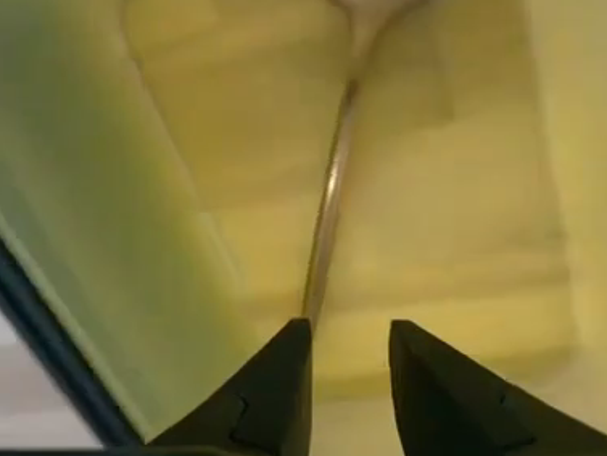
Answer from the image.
Measure pixel (272,382) to the gold spoon at pixel (338,147), straight line.
Answer:
roughly 10 centimetres
Need depth of the gold spoon at pixel (338,147) from the camera.
Answer:
roughly 16 centimetres
Say the depth of pixel (334,194).
Answer:
roughly 17 centimetres
Depth reading at pixel (272,382)?
Answer:
roughly 7 centimetres
